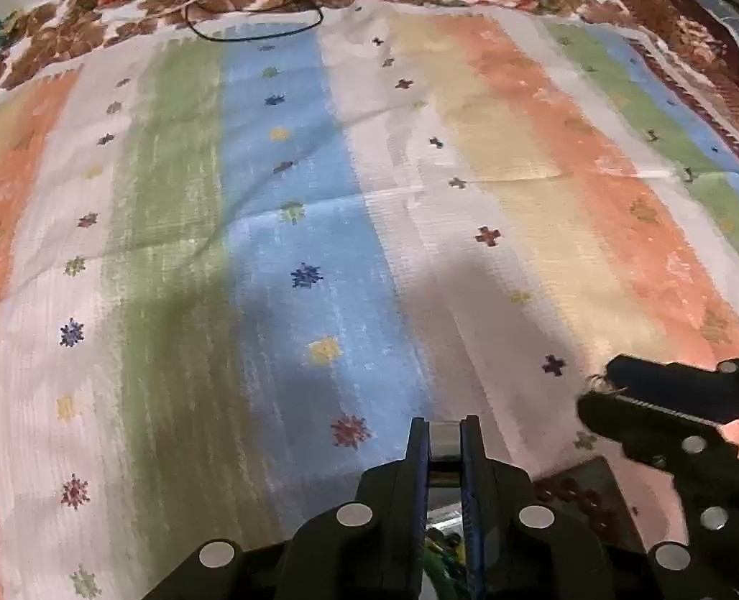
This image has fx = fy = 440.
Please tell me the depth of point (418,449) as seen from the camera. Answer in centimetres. 10.4 cm.
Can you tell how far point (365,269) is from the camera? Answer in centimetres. 31.8 cm.
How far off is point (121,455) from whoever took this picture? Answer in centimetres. 23.3 cm.
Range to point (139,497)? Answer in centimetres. 21.9 cm.
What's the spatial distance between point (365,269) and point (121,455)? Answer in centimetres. 21.1 cm.
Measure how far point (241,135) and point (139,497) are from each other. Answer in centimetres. 32.3 cm.
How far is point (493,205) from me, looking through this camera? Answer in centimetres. 35.7 cm.
